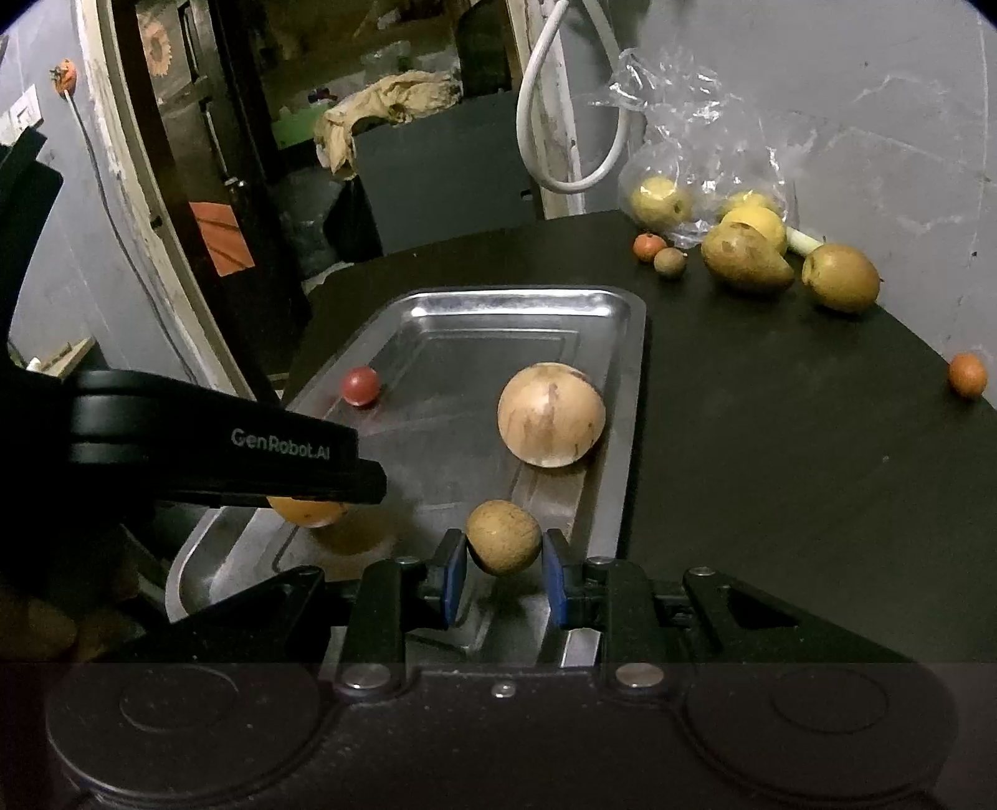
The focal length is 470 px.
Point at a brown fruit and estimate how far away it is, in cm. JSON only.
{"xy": [503, 538], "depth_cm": 13.8}
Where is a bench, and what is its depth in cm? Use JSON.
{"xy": [779, 468], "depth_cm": 19.7}
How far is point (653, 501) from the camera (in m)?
0.20
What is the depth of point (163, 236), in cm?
62.7
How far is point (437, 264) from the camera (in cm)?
44.7
